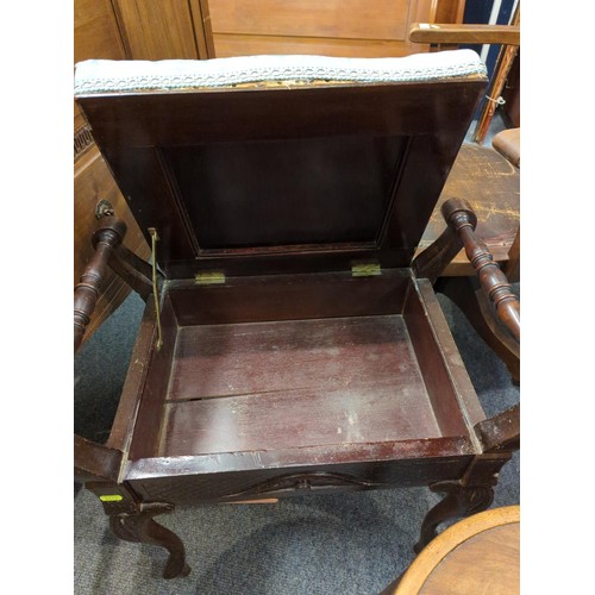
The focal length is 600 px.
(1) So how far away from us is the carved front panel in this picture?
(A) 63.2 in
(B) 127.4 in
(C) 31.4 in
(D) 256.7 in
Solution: C
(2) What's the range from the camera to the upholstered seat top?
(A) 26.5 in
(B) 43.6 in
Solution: A
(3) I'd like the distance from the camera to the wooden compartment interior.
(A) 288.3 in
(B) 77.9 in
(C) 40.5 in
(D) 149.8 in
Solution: C
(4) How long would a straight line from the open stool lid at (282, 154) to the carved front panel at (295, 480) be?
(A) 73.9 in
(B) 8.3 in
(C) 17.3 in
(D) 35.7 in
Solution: C
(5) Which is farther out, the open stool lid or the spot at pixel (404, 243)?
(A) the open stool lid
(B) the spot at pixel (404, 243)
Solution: B
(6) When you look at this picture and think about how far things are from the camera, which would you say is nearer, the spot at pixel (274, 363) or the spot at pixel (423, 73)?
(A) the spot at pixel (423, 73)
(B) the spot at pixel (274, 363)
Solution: A
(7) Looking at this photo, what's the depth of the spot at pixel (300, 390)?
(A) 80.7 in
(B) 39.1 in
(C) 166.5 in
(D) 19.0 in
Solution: B
